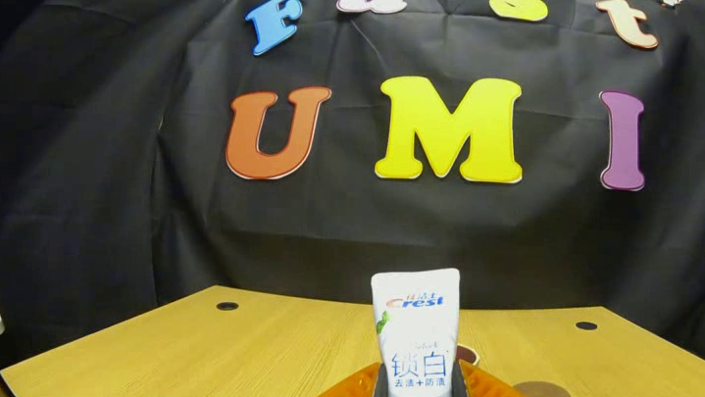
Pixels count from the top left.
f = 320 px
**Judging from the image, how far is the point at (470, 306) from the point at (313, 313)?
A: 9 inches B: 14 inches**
B

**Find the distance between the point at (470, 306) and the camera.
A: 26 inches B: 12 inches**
A

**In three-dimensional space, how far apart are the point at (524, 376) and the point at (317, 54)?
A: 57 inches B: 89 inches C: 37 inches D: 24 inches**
C

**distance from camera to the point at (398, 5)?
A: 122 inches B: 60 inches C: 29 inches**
C

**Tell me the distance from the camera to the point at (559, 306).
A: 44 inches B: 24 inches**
B

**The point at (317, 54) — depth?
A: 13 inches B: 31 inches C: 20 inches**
B

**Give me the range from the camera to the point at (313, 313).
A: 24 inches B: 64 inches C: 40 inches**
A

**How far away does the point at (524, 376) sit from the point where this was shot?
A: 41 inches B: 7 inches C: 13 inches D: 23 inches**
C

